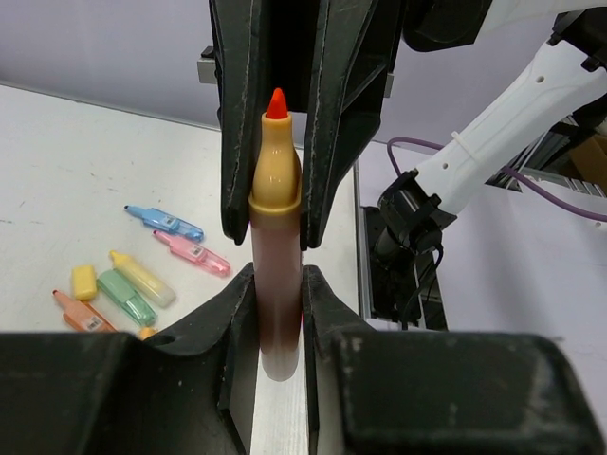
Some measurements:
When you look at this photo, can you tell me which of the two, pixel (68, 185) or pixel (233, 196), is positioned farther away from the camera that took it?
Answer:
pixel (68, 185)
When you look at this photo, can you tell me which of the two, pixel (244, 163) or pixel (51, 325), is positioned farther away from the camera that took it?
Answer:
pixel (51, 325)
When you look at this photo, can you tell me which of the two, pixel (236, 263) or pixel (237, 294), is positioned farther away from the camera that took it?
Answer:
pixel (236, 263)
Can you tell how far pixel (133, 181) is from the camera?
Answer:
about 56 centimeters
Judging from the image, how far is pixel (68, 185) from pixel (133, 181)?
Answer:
about 9 centimeters
